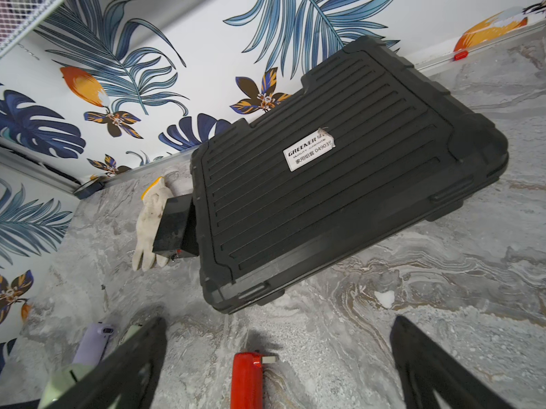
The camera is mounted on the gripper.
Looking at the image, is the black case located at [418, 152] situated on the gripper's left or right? Pretty sure it's right.
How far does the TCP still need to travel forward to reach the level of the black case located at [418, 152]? The black case located at [418, 152] is 17.7 centimeters ahead.
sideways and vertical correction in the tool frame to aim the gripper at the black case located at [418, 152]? In the gripper frame, pointing the fingers straight at the black case located at [418, 152] calls for a shift of 14.5 centimeters right and 2.2 centimeters up.
